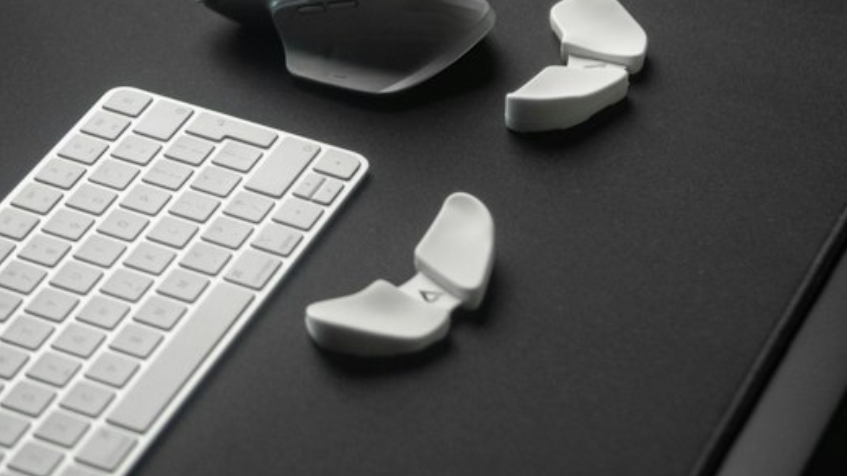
Please report the distance between the lens and the point at <67, 171>. ~1.37 m
Give me the range from the camera to the point at <39, 126>. ~1.40 m
Find the distance between the white wireless keyboard at pixel <62, 333> and the white palm rest at pixel <419, 294>. ~0.14 m
Find the distance between the point at <241, 356> and the point at <39, 126>. ~0.17 m
How far apart are the point at <456, 243> and the point at <67, 171> in real space, point to point? ~0.16 m
How far from the camera would you say the white palm rest at pixel <419, 294> is? ~1.30 m
Please tell me the depth of the point at <456, 243> as seen from the camera. ~1.32 m
What's the depth to the white wireless keyboard? ~1.28 m
